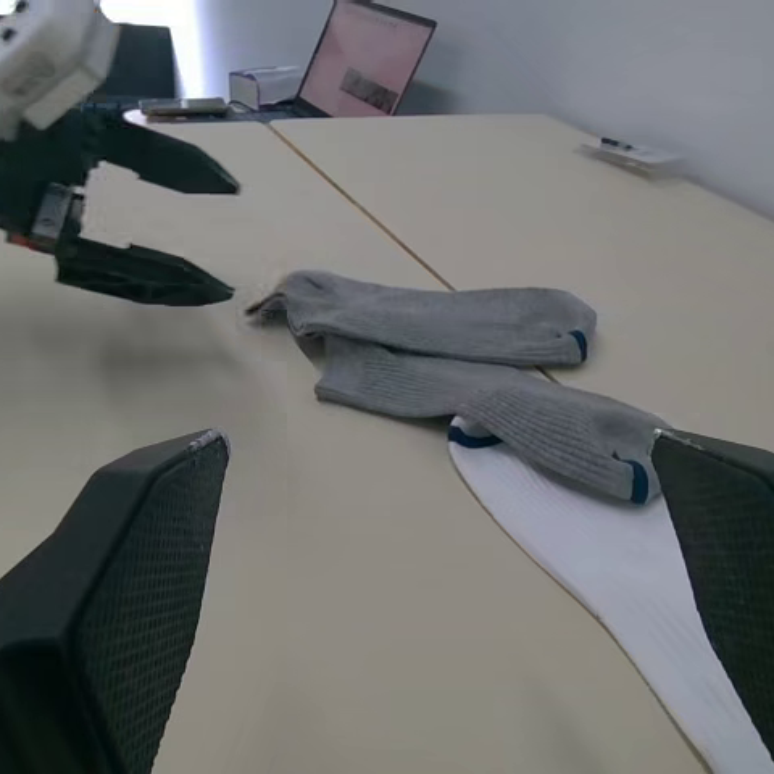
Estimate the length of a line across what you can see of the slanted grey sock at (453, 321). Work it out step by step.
Real size ~ 19.8 cm
Opposite edges: (254, 306), (593, 332)
Size in pixels = sqrt((593 - 254)**2 + (332 - 306)**2) = 340 px
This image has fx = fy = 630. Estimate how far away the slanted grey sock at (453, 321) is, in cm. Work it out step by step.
Distance = focal length * real size / size in pixels = 630 * 19.8 / 340 = 36.7 cm
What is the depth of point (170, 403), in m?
0.292
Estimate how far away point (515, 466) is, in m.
0.282
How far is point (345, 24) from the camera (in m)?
1.119
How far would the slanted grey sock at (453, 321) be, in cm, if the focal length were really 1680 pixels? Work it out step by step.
Distance = focal length * real size / size in pixels = 1680 * 19.8 / 340 = 97.8 cm
